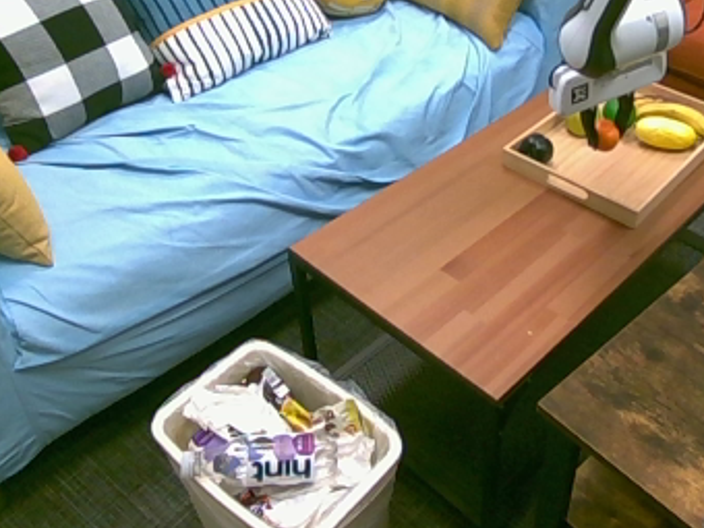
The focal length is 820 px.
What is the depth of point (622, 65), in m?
1.100
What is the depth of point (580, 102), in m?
1.277
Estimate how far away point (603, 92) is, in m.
1.286
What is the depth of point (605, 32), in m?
1.051
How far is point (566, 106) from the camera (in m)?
1.269
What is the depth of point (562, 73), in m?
1.248
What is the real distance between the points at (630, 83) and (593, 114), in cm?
7.6
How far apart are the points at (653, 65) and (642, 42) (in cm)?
21.5
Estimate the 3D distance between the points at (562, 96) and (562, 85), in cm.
1.8
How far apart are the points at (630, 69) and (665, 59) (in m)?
0.061
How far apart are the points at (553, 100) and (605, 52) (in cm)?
21.5
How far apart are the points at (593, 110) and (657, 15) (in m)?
0.246
